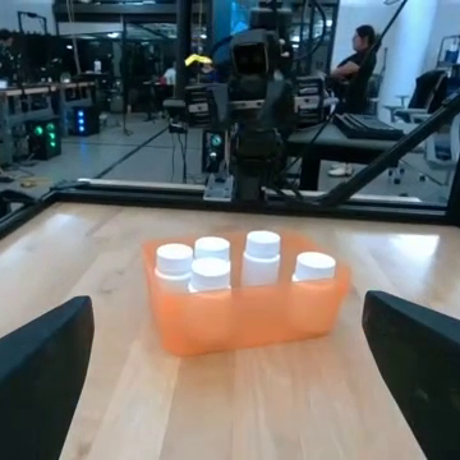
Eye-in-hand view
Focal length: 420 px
Query: How much lateral travel brings the tool tip in line with the bottle @ (262, 253)?
Result: right: 67mm
Query: Measure how far the orange basket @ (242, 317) is from the gripper's fingertips.
Result: 262mm
Query: So how far away from us is the bottle @ (262, 253) in this picture?
Result: 435mm
Query: Along the approach direction, how far is the cap @ (174, 254) past the fingertips?
Result: 267mm
Query: Is the cap @ (174, 254) to your left, gripper-wise? Answer yes or no.
Result: yes
